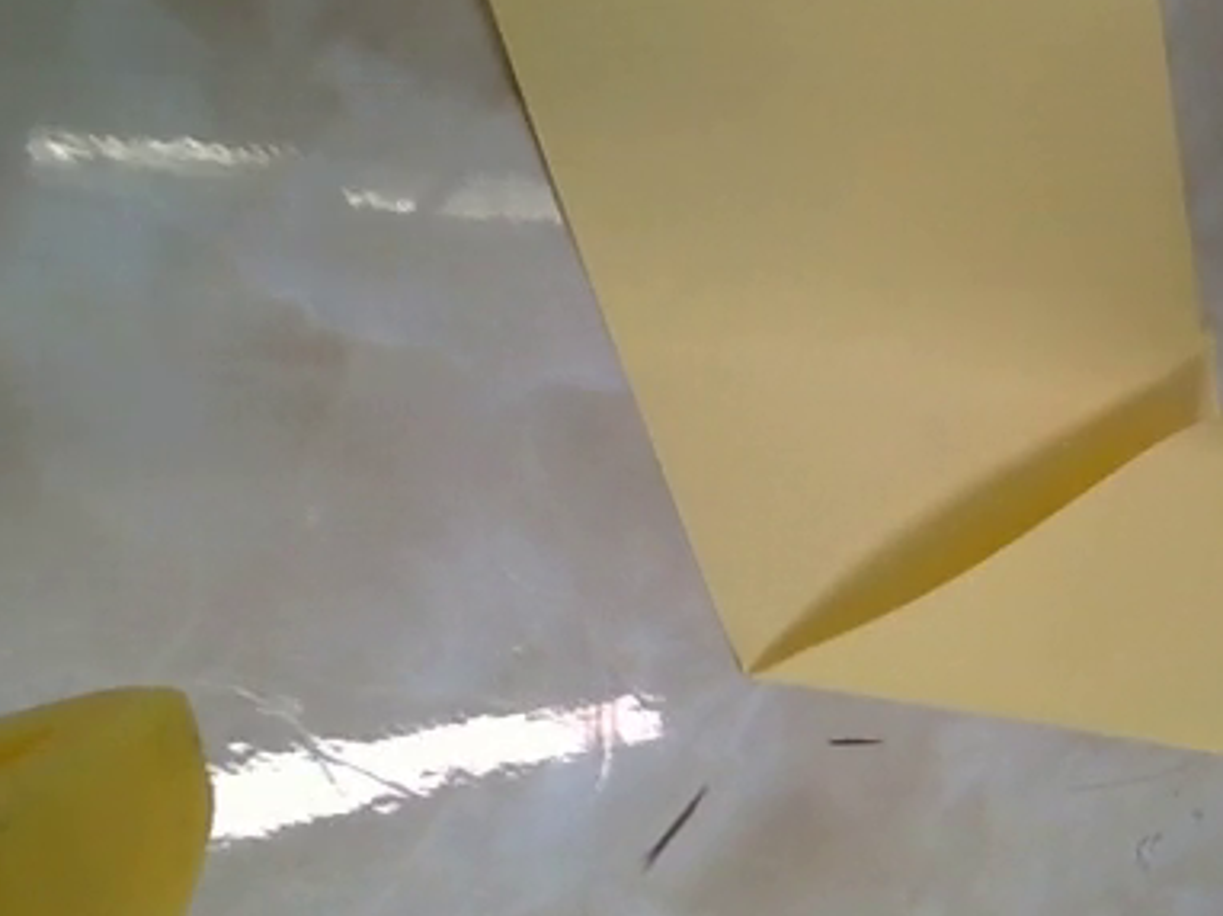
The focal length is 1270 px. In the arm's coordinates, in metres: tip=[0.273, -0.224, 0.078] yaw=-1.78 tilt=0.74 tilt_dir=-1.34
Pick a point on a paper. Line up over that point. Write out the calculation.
Paper: pixel (840, 65)
Where the gripper would land: (434, 526)
Error right in the picture ≈ 0.057 m
Error up in the picture ≈ 0.053 m
Picture right, in the arm's axes = (cos(yaw), sin(yaw)) = (cos(-1.78), sin(-1.78)) = (-0.208, -0.978)
Picture up, in the arm's axes = (-sin(yaw), cos(yaw)) = (0.978, -0.208)
Move = error right × picture right + error up × picture up = 0.057 × (-0.208, -0.978) + 0.053 × (0.978, -0.208) = (0.040, -0.067) m
Goal = tip + move = (0.273, -0.224) + (0.040, -0.067) = (0.313, -0.291) m
Distance to move = √(0.040² + (-0.067)²) = 0.078 m
Lined up to begin with (within 0.02 m)? 0.078 ≥ 0.02, so no
